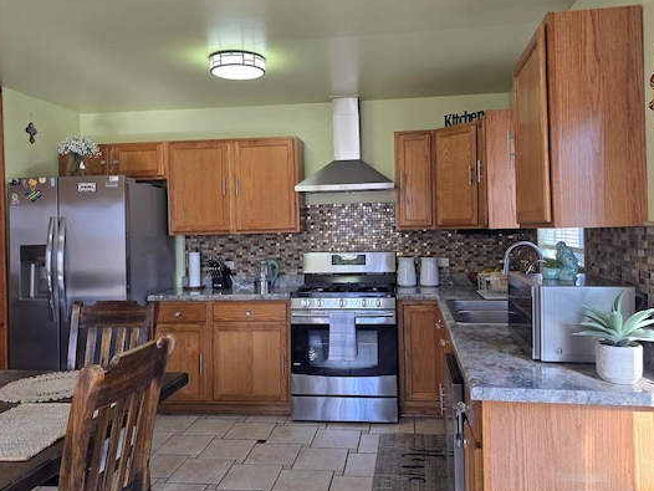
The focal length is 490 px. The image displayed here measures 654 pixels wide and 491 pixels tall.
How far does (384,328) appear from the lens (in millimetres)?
3582

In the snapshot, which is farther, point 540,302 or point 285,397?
point 285,397

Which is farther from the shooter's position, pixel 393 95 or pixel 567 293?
pixel 393 95

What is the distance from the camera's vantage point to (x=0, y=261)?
3.68 m

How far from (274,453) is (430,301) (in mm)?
1486

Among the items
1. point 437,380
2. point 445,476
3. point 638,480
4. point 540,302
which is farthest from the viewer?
point 437,380

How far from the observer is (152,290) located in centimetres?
398

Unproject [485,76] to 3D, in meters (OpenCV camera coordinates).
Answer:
(1.17, -1.25, 3.55)

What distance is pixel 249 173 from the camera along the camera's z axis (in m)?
4.04

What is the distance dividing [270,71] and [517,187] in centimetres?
195

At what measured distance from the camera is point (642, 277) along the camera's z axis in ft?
5.76

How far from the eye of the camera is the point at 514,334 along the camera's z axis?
2221 millimetres

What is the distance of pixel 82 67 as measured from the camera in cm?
325

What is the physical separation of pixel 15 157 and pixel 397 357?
3235 mm

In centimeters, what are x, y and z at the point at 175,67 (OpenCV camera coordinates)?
(-100, -118, 325)

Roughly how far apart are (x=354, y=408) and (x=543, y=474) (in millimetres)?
2187

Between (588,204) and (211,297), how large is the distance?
284cm

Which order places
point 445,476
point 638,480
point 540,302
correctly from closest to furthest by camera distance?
point 638,480, point 540,302, point 445,476

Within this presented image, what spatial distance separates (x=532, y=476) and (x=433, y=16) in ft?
6.98

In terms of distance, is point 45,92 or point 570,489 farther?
point 45,92

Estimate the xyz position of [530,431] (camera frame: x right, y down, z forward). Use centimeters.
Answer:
(63, 58, 152)

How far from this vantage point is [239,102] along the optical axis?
4235 millimetres

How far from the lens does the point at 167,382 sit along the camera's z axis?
6.68 ft
